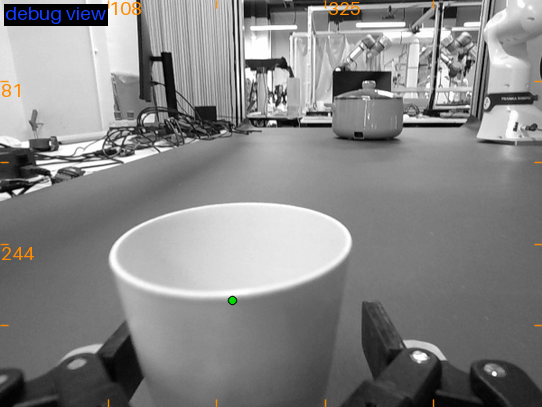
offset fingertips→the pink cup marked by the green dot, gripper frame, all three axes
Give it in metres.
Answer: 0.001 meters to the left, 0.046 meters up and 0.083 meters back
